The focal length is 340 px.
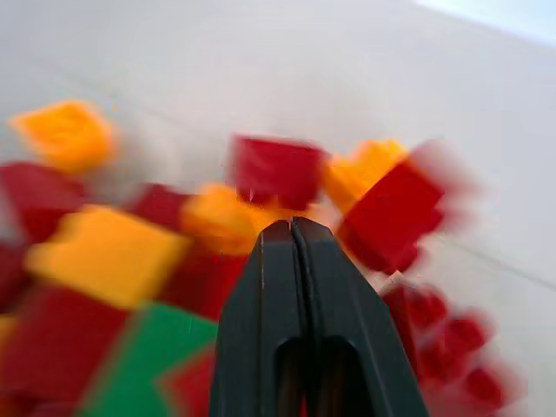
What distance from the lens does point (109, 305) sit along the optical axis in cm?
10.5

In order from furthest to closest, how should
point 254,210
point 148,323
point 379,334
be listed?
point 254,210 → point 148,323 → point 379,334

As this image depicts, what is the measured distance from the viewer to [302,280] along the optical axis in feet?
0.22

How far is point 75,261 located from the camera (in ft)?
0.36

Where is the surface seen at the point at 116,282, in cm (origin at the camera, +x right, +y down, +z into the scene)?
(-5.0, 2.4, 10.9)

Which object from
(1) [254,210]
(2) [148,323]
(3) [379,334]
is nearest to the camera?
(3) [379,334]

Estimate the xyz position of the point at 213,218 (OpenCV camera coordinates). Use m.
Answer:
(-0.023, 0.004, 0.132)

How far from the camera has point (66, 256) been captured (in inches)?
4.40

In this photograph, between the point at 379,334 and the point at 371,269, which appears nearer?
the point at 379,334

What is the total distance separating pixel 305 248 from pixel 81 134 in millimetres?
139

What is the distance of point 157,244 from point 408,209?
0.09m

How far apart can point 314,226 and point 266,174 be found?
0.06 meters

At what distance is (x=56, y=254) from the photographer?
112 mm

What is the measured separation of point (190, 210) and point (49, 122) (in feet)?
0.28

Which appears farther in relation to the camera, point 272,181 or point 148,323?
point 272,181

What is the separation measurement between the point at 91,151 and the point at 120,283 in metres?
0.08

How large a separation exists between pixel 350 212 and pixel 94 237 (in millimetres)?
90

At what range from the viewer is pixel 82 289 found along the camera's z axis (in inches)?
4.20

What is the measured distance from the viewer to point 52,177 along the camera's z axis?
14.2 centimetres

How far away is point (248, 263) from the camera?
0.234 feet

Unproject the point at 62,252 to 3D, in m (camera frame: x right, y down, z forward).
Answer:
(-0.070, 0.015, 0.112)

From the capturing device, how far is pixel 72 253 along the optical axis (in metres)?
0.11
